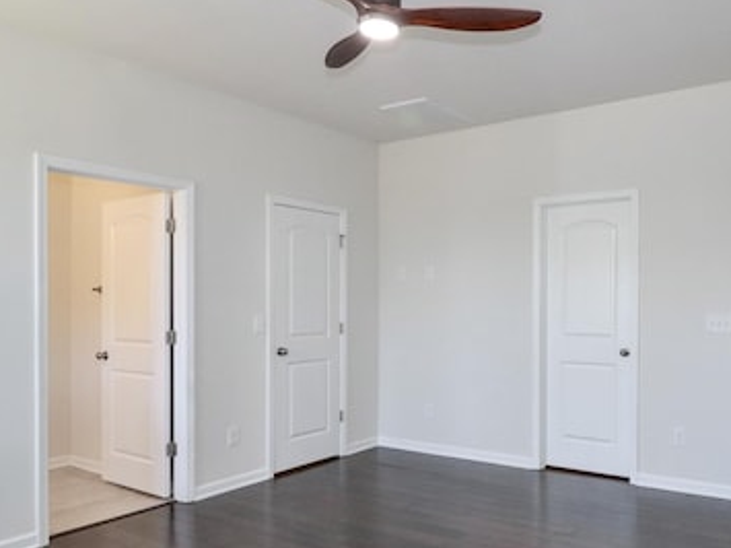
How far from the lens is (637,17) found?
3064mm

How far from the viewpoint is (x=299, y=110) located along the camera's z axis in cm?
484

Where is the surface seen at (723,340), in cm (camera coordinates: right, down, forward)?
(235, 44, 388)

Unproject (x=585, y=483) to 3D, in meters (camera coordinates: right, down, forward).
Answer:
(1.57, 1.49, 4.31)

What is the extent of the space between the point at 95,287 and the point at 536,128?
3569 mm

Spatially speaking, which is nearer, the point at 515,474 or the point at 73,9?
the point at 73,9

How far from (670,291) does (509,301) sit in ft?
4.09

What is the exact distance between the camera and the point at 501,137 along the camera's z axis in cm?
503

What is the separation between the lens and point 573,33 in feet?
10.8

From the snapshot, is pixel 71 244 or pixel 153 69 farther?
pixel 71 244

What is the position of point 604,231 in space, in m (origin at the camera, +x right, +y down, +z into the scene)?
(1.77, -0.31, 4.52)

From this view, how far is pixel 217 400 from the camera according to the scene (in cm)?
447

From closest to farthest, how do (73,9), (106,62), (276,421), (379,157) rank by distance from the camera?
1. (73,9)
2. (106,62)
3. (276,421)
4. (379,157)

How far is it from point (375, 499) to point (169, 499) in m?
1.34

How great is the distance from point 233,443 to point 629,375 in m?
2.82

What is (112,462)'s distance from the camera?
4733 millimetres

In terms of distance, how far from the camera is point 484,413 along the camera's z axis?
504 centimetres

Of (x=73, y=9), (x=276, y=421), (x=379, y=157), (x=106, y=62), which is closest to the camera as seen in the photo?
(x=73, y=9)

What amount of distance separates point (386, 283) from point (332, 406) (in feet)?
3.91

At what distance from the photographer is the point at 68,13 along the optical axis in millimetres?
3408

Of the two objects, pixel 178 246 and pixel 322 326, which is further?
pixel 322 326

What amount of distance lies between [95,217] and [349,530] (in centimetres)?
311

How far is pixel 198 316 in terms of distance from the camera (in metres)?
4.37
